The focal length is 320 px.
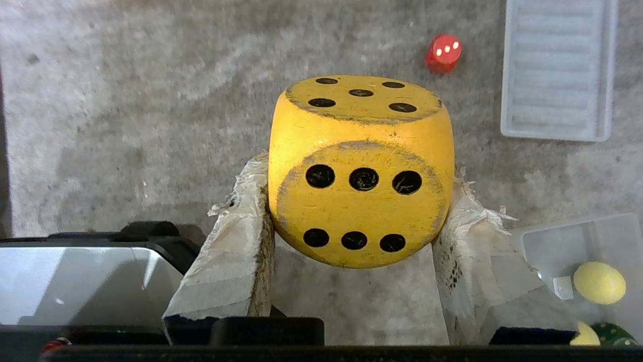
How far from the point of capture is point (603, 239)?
1.789 ft

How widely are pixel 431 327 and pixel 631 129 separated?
498mm

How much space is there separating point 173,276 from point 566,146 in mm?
661

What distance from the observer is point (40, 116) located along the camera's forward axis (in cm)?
63.4

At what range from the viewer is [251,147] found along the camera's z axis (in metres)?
0.604

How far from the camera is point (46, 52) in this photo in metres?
0.634

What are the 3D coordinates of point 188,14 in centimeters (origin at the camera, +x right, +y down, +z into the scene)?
(-25.6, -32.4, 61.5)

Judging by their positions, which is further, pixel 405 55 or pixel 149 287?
pixel 405 55

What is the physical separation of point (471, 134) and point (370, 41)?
0.251 meters

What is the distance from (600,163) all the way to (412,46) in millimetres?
394

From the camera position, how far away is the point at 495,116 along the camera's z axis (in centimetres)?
57.5

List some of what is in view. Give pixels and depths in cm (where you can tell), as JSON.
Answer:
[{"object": "flat ribbed lid", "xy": [557, 70], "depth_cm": 56.7}, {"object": "red die", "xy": [444, 51], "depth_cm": 53.1}, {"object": "clear box", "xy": [547, 247]}, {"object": "yellow die", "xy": [359, 171]}, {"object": "tennis ball", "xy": [599, 282], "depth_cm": 50.9}]

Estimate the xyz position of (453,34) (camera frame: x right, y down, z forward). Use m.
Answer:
(0.240, -0.270, 0.581)

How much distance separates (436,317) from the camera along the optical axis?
0.578 metres

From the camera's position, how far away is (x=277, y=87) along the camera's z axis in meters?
0.602

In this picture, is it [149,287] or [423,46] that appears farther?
[423,46]

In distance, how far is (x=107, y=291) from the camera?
364 mm

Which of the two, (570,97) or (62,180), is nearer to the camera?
(570,97)
